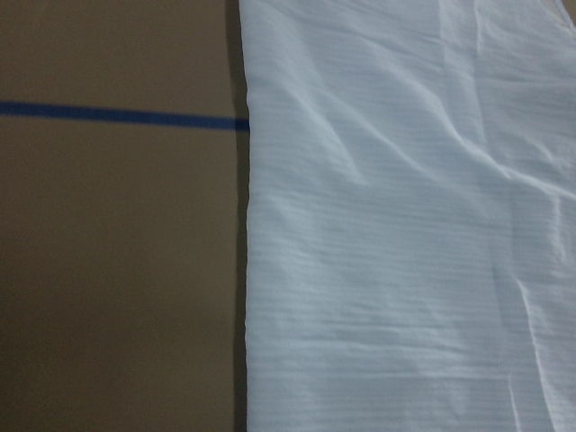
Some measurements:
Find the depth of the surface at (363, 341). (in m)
0.264 m
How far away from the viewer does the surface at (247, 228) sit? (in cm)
26.6 cm
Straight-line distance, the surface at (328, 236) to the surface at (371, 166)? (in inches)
2.6 in
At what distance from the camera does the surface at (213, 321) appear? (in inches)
9.8 in
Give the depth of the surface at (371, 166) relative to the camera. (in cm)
30.4 cm
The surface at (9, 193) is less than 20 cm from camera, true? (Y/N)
N
